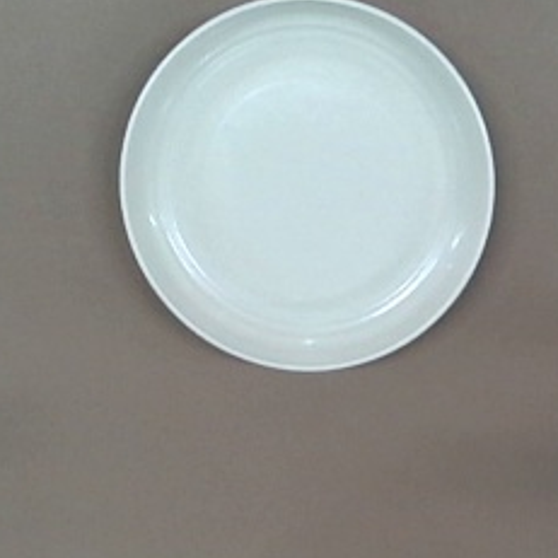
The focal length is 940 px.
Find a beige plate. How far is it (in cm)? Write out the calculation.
Position in the image: (305, 179)
Endpoints: (119, 183), (496, 183)
Size in the image = 496 - 119 = 377 px
Real size ~ 20.0 cm
Distance from the camera = focal length * real size / size in the image = 940 * 20.0 / 377 = 49.9 cm
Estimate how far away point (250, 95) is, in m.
0.497
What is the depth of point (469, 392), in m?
0.562
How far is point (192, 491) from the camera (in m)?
0.576
